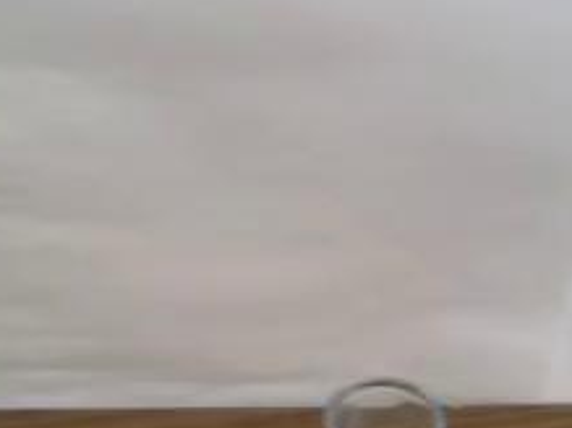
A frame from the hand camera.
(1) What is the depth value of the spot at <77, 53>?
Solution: 9.5 inches.
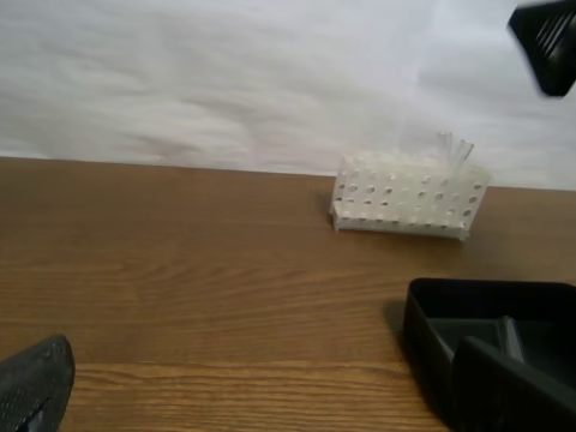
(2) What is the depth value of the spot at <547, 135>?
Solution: 26.9 inches.
